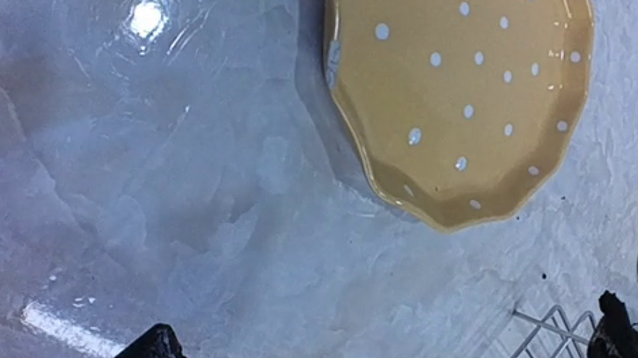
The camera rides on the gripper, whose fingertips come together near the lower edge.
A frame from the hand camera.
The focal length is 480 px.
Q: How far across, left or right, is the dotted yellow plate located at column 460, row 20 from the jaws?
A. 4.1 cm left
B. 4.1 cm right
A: B
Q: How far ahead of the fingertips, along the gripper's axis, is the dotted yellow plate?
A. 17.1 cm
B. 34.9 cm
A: A
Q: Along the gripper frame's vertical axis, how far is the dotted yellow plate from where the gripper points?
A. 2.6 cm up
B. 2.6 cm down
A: A
